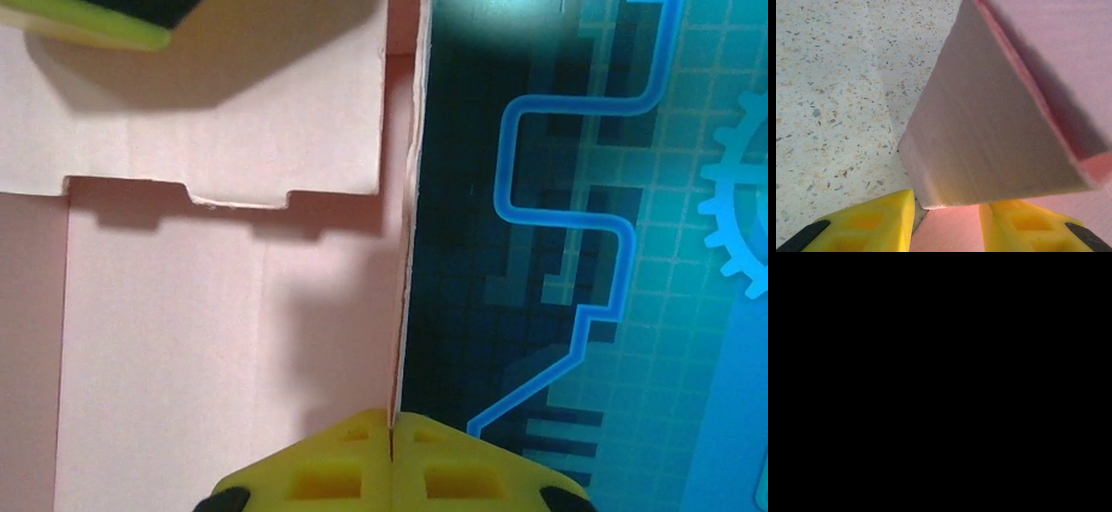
> Say the depth of the point at (1078, 241). Tell me briefly.
2.1 in from the camera.
> Out of the point at (798, 37) and the point at (956, 128), which one is the farther away? Answer in a sentence.
It's the point at (798, 37).
> Is the gap between the camera and the point at (893, 34) smaller than 3.1 in? Reply YES or NO.
NO
> Where along the depth axis is the point at (891, 212), counting from the camera? Tell me briefly.
2.7 in or so.
> Please give distance of the point at (893, 34) from the point at (891, 212). Tell me briefly.
Looks like 5.4 in.
> please estimate depth for the point at (1101, 193)
Tell me briefly.
Approximately 6.5 in.
